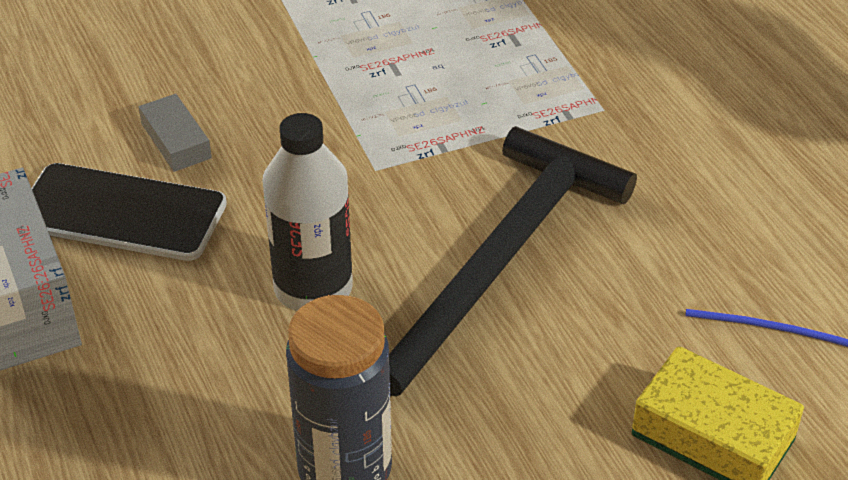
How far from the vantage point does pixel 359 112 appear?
4.301ft

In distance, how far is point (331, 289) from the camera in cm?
113.4

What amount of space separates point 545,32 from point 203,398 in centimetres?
50.5

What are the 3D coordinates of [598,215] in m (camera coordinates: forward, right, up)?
(1.220, 0.140, 0.020)

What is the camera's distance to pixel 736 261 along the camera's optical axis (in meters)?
1.18

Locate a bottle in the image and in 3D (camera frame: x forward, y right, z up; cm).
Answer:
(307, 215), at (107.4, -8.2, 1.7)

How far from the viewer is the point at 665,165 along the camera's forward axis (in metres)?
1.26

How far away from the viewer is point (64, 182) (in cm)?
123.7

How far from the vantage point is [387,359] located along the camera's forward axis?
953mm

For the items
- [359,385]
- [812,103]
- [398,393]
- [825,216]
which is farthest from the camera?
[812,103]

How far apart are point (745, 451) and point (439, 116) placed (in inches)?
17.16

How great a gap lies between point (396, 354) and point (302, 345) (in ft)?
0.53

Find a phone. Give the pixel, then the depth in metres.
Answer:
(127, 211), 1.213 metres

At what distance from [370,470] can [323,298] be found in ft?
0.41

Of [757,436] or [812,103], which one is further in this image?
[812,103]

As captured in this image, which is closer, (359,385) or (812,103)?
(359,385)

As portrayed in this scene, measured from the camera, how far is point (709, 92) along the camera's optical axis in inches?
52.35

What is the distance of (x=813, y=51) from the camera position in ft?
4.50

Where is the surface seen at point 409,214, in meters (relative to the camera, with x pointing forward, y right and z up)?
(1.222, -0.012, 0.020)
